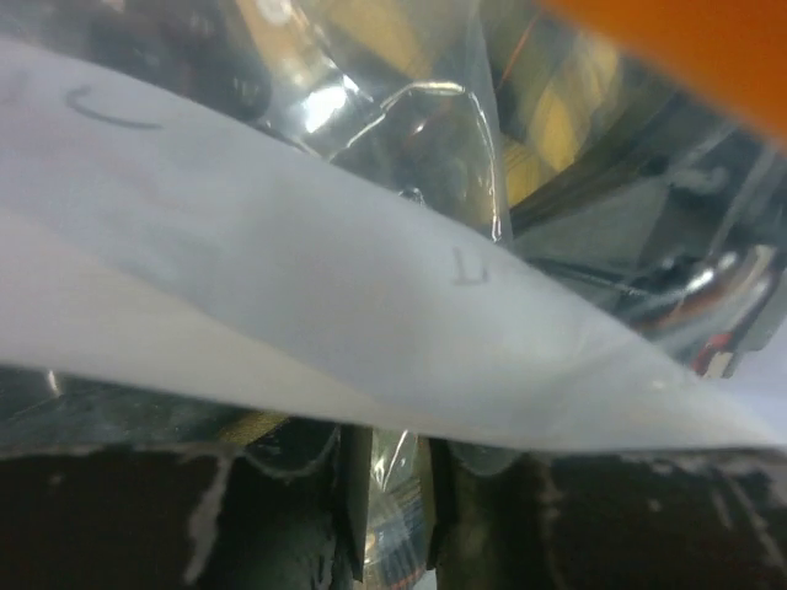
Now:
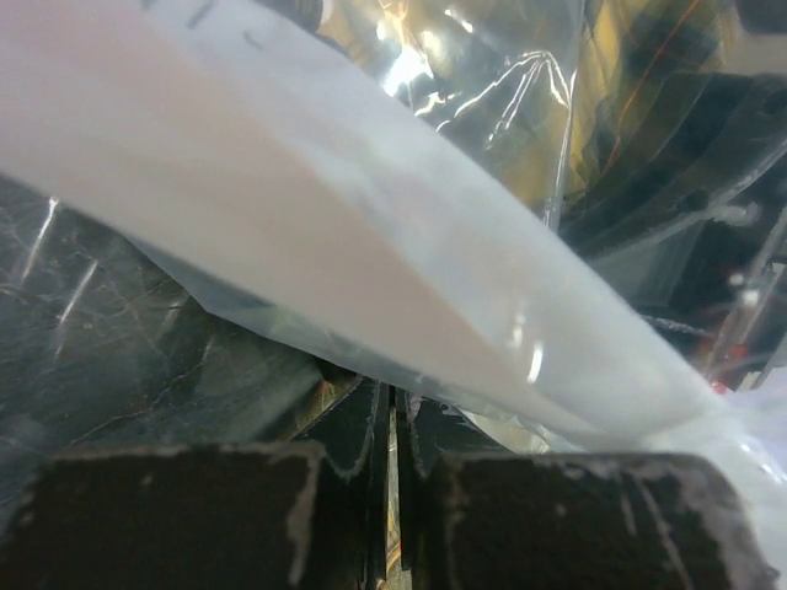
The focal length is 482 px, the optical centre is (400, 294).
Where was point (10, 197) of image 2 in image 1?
out of view
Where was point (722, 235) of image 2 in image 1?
moved
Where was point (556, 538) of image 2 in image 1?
on the gripper
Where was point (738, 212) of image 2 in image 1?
moved
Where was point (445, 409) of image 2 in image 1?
on the gripper
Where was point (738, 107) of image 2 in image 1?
moved
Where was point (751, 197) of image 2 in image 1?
moved
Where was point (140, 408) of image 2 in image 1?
moved
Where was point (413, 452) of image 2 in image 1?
on the gripper
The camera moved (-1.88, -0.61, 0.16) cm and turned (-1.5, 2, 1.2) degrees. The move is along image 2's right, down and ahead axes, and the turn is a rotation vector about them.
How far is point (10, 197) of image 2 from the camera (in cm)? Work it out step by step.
Same point in image 1: out of view, so can't triangulate
Depth: about 9.4 cm
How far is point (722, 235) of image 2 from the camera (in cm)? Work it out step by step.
Same point in image 1: it moved, so can't triangulate
Depth: about 14.3 cm
